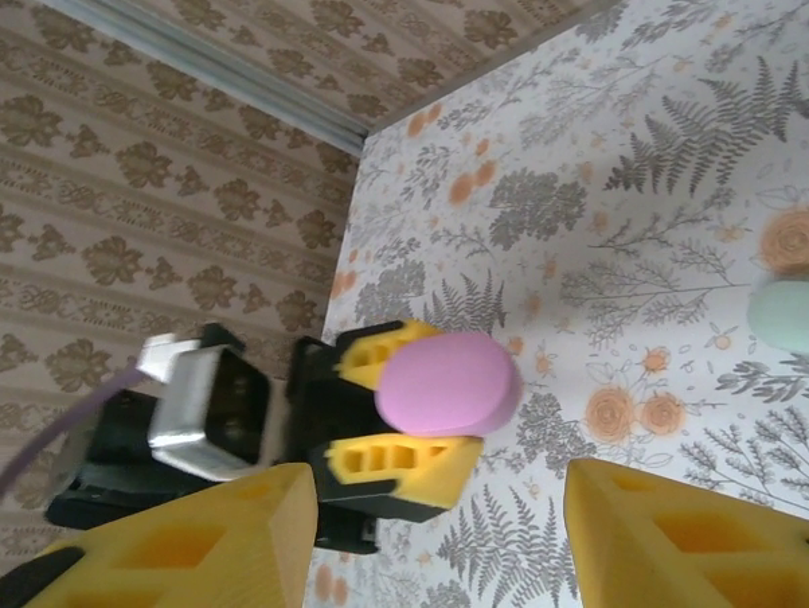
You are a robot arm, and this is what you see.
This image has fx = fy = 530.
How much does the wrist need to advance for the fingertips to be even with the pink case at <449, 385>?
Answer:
102 mm
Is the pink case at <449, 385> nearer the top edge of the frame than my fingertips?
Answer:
yes
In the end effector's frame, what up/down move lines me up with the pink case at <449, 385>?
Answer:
down 52 mm
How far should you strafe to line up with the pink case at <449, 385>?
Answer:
right 6 mm
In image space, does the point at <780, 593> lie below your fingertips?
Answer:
yes
